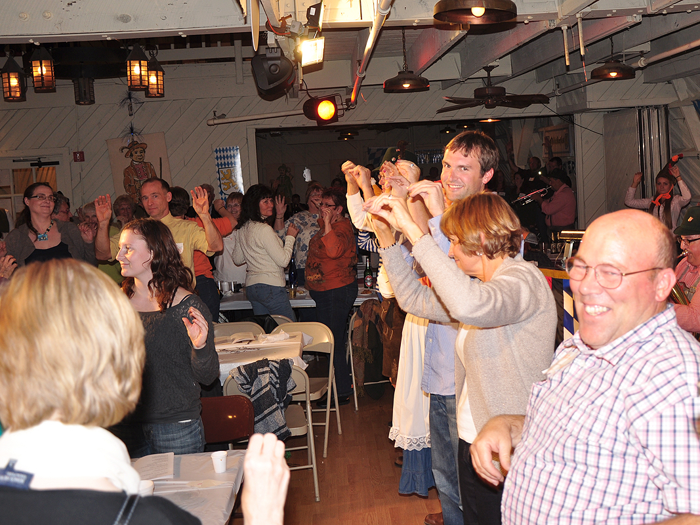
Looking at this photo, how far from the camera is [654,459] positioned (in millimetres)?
1137

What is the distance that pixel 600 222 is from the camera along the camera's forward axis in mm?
1403

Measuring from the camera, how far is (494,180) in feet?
17.6

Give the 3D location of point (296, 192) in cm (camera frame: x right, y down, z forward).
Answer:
(-141, -184, 1622)

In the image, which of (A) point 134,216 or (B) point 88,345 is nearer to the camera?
(B) point 88,345

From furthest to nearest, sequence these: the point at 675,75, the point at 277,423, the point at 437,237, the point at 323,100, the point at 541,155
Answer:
the point at 541,155
the point at 675,75
the point at 323,100
the point at 277,423
the point at 437,237

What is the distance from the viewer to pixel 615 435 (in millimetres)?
1212

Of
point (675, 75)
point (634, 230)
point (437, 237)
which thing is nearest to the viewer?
point (634, 230)

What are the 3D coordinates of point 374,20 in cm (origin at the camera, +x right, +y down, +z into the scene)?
(15, -148, 377)

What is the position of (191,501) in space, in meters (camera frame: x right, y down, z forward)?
(-0.49, 0.74, 1.90)

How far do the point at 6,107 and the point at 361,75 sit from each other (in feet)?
19.2

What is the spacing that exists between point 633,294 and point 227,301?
493 cm

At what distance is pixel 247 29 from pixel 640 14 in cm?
299

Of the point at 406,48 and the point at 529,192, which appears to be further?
the point at 529,192

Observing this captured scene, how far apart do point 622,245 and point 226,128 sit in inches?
339

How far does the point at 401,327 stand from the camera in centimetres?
431

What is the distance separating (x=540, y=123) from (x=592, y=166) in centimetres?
297

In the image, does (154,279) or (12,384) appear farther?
(154,279)

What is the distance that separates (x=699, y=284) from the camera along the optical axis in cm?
305

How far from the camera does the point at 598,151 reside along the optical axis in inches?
408

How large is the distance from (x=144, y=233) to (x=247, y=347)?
5.33ft

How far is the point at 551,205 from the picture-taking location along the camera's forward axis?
31.2ft

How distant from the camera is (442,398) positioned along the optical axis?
265cm
